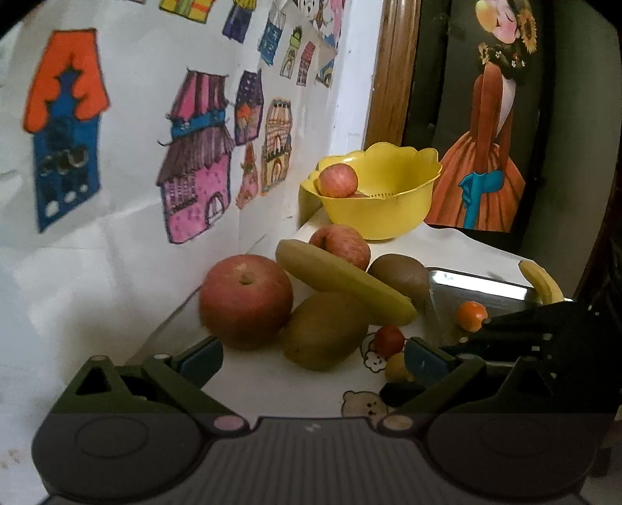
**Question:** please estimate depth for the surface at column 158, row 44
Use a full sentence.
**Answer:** The distance from the camera to the surface at column 158, row 44 is 9.3 centimetres.

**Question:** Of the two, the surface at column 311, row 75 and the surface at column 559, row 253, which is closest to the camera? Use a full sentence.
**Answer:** Between the surface at column 559, row 253 and the surface at column 311, row 75, the nearer to the camera turns out to be the surface at column 311, row 75.

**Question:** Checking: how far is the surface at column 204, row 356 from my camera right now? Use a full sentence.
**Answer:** Looking through the camera, the surface at column 204, row 356 is about 11.3 centimetres away.

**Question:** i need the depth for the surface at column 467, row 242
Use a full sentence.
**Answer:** Looking through the camera, the surface at column 467, row 242 is about 51.5 centimetres away.

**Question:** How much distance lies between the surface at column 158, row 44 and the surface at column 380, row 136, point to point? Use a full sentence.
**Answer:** The estimated distance from the surface at column 380, row 136 to the surface at column 158, row 44 is 51.8 centimetres.

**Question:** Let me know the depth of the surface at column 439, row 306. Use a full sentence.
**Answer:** From where the picture was taken, the surface at column 439, row 306 is about 29.4 centimetres away.

